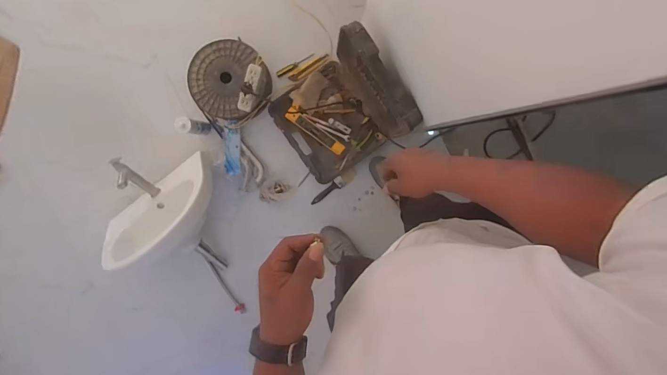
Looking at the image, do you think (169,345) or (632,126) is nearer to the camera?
(632,126)

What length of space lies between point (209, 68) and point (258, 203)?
19.08 inches

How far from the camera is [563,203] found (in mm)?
393

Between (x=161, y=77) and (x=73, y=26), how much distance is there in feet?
1.360

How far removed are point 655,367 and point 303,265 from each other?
314mm

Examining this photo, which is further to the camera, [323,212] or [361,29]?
[323,212]

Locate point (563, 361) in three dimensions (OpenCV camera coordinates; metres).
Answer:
(0.126, 0.096, 0.202)

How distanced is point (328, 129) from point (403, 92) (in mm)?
314

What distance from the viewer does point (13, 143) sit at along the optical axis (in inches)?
53.86

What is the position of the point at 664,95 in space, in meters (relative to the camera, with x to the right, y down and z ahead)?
(1.022, -0.284, 1.134)

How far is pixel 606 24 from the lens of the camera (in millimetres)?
616

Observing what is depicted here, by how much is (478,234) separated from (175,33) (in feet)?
4.259

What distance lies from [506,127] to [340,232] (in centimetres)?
73.0

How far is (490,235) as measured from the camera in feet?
1.839

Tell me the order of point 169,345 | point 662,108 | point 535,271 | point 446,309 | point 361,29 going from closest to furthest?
point 535,271 < point 446,309 < point 361,29 < point 662,108 < point 169,345

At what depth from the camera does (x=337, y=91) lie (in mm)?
1292

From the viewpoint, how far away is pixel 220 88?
117.0cm

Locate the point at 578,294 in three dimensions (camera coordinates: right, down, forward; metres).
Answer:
(0.148, 0.064, 0.221)

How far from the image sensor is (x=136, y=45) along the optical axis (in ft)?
4.356

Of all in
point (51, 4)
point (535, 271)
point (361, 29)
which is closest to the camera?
point (535, 271)

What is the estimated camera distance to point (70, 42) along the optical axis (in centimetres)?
139.7

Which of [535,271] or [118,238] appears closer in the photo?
[535,271]

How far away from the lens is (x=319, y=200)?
4.467 feet
